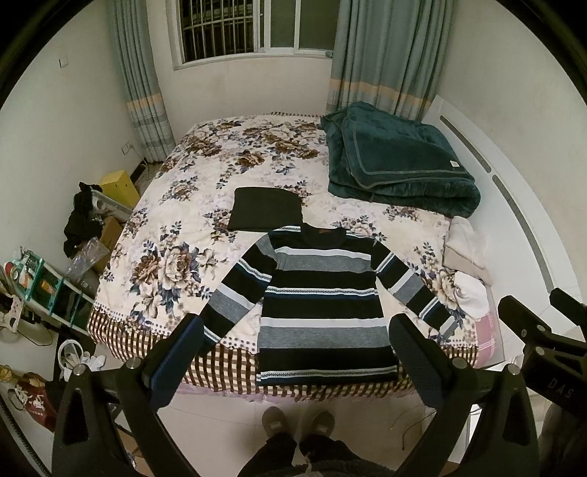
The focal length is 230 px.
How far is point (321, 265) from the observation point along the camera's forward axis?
0.839 meters

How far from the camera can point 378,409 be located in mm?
894

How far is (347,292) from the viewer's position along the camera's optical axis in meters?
0.779

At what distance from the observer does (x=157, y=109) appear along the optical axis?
4.871 ft

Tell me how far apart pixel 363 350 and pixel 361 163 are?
758 millimetres

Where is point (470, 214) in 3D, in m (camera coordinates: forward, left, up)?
(0.962, -0.984, 0.191)

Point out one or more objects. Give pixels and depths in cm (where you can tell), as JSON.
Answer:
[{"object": "bed", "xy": [206, 191], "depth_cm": 104.4}, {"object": "white headboard", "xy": [521, 228]}, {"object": "folded teal blanket", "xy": [396, 165], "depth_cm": 89.7}, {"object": "green rack", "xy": [40, 290]}, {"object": "folded dark garment", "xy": [264, 215], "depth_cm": 93.1}]

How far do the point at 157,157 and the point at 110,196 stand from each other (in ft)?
2.387

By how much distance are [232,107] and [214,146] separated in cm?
69.3

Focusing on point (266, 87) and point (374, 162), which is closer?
point (374, 162)

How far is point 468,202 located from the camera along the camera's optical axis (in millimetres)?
908

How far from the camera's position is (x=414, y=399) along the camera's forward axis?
2.977 ft

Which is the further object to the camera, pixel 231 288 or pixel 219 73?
pixel 219 73

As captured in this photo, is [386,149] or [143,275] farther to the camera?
[386,149]

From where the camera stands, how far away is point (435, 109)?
126.6 cm

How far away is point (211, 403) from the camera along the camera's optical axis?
0.892m

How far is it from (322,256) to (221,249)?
40.0 centimetres

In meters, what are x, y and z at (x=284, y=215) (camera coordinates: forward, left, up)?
(0.935, 0.043, 0.138)
